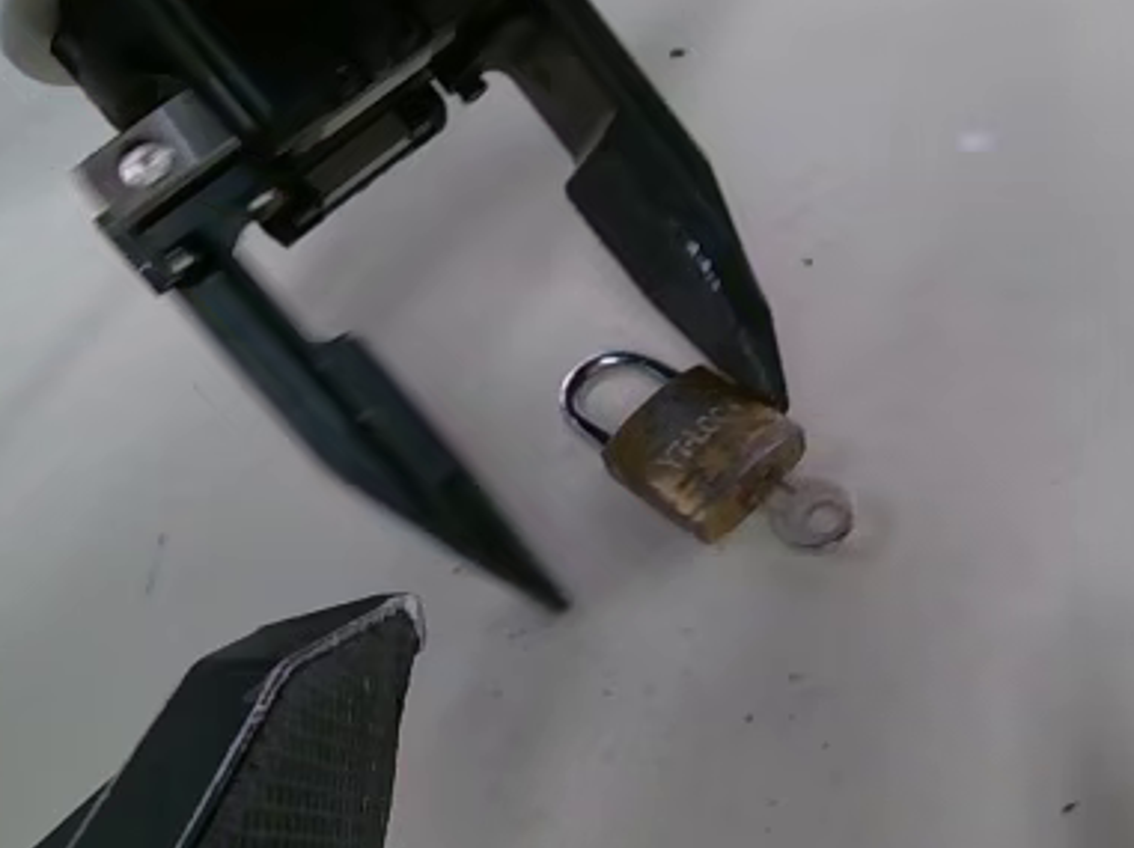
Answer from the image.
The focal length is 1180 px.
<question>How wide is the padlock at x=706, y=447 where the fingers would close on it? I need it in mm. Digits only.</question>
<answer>22</answer>
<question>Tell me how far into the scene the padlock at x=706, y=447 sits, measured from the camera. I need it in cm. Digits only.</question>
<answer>17.2</answer>
